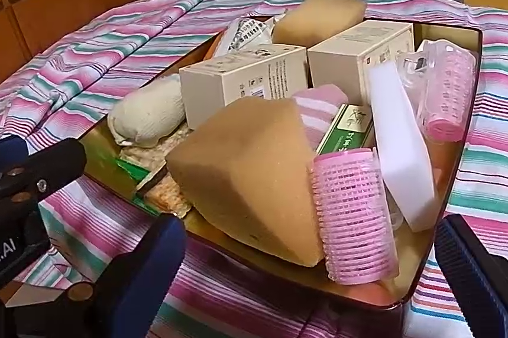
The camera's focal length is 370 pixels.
Question: If you reflected this image in a mirror held along its side edge, would the reflection show the brown sponge at (245, 168) to the right or left of the pink hair roller at (355, 212)?
Answer: Right

Question: Want the pink hair roller at (355, 212) farther from the image centre? Push it from which side, right or left?
Answer: Left

Question: Should a centred tool travel towards or away from the left side of the frame to grab the white foam block at (399, 138)?
Answer: Away from

Question: Cropping in from just one edge, from which edge, bottom or top, would the pink hair roller at (355, 212) survive longer than the white foam block at (399, 138)?
Answer: Top

Question: Claim one: the brown sponge at (245, 168) sits left of the white foam block at (399, 138). Claim two: the brown sponge at (245, 168) sits right of the white foam block at (399, 138). Which claim is true, the second claim or the first claim?
Answer: The first claim

